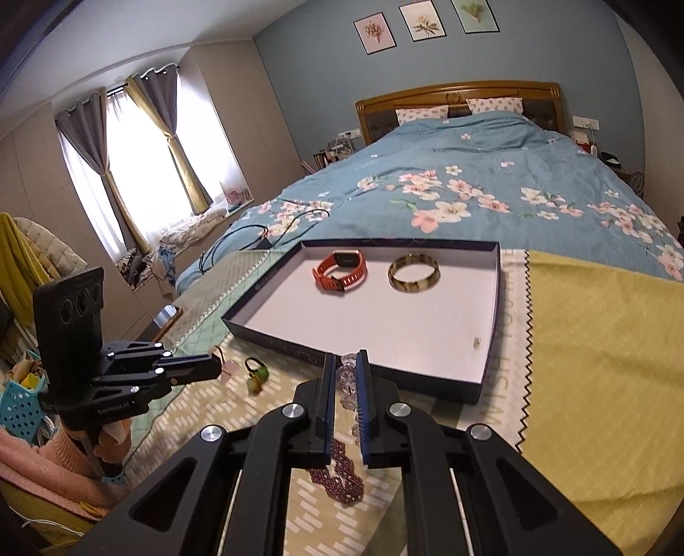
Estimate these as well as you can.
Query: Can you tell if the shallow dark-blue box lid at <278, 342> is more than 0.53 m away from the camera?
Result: No
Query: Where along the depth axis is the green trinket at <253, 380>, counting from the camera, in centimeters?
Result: The camera is 24.1 cm from the green trinket at <253, 380>.
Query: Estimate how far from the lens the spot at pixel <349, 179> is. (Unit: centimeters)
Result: Depth: 106.9 cm.
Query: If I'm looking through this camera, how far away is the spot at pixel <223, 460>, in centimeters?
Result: I'd estimate 5.9 cm.
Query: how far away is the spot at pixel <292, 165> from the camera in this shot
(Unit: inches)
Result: 106.4 in or so.
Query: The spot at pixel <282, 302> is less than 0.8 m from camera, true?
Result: Yes
